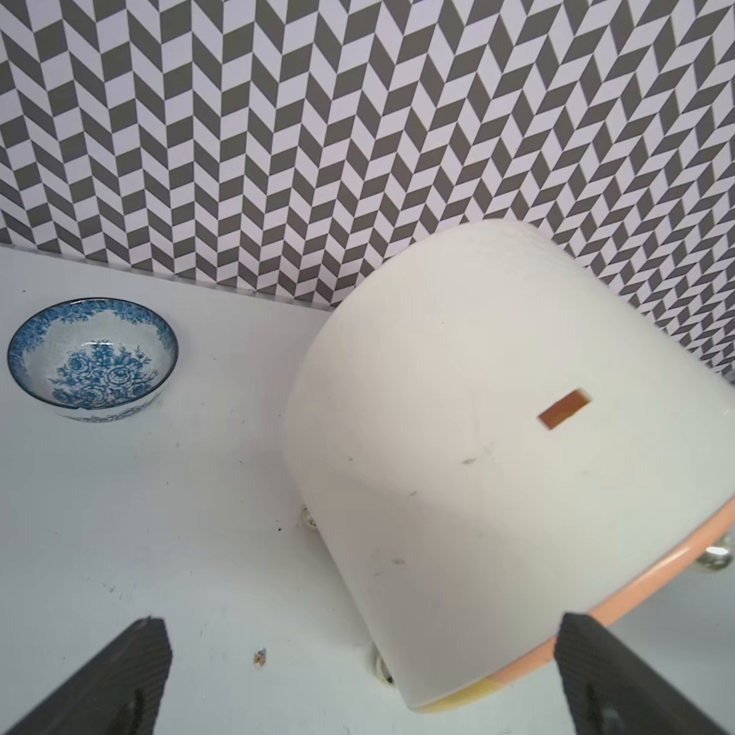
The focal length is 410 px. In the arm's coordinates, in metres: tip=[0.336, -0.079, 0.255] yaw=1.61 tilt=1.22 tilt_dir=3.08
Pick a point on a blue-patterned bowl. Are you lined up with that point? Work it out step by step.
Blue-patterned bowl: pixel (92, 356)
Spot straight below the gripper: (238, 731)
Error right in the image ≈ -0.178 m
Error up in the image ≈ 0.253 m
Image right, in the arm's axes = (cos(yaw), sin(yaw)) = (cos(1.61), sin(1.61)) = (-0.039, 0.999)
Image up, in the arm's axes = (-sin(yaw), cos(yaw)) = (-0.999, -0.039)
Move = error right * image right + error up * image up = -0.178 * (-0.039, 0.999) + 0.253 * (-0.999, -0.039) = (-0.246, -0.188) m
Goal = tip + move = (0.336, -0.079) + (-0.246, -0.188) = (0.090, -0.267) m
Distance to move = sqrt((-0.246)^2 + (-0.188)^2) = 0.310 m
Lined up (within 0.02 m)? 0.310 >= 0.02, so no
